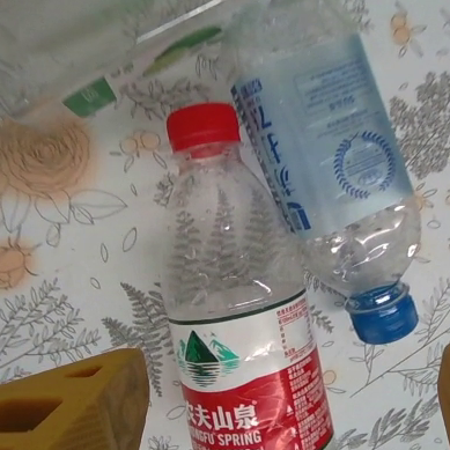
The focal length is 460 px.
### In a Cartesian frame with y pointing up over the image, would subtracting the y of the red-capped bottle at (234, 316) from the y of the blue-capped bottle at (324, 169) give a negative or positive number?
positive

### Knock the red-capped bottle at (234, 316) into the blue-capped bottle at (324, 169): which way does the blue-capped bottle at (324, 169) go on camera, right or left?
right

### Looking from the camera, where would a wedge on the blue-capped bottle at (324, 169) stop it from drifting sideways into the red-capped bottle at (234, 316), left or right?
left

